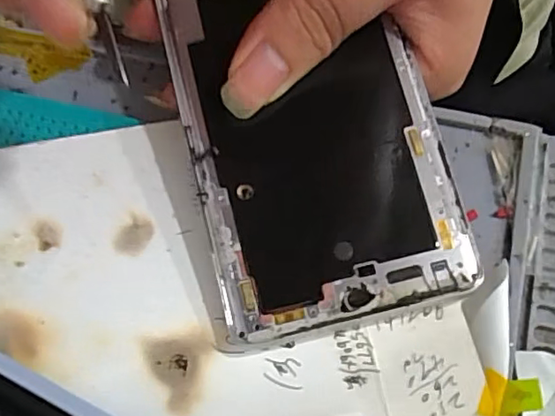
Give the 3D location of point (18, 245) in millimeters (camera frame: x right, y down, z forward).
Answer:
(-80, 13, 179)

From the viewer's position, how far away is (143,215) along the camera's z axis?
0.595 feet

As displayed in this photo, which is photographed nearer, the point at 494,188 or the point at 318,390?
the point at 318,390

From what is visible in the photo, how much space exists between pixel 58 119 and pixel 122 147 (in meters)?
0.028

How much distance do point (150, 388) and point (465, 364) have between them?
3.48 inches

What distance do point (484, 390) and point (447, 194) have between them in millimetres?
57

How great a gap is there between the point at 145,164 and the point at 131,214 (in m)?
0.018

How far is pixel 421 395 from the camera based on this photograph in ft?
0.488

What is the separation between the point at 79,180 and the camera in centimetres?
18.9

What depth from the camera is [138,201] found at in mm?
184

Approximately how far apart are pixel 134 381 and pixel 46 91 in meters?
0.116

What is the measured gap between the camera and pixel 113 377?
15.8 cm

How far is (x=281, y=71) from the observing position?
175 millimetres

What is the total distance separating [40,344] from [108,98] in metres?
0.092

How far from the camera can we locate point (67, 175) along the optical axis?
7.48 inches

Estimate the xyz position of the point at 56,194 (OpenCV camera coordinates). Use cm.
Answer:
(-7.0, -0.3, 18.7)

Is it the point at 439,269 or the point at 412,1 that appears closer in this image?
the point at 439,269

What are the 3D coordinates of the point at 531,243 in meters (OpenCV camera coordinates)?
(0.079, 0.012, 0.173)

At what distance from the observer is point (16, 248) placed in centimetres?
17.9

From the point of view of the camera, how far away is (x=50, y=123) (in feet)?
0.668
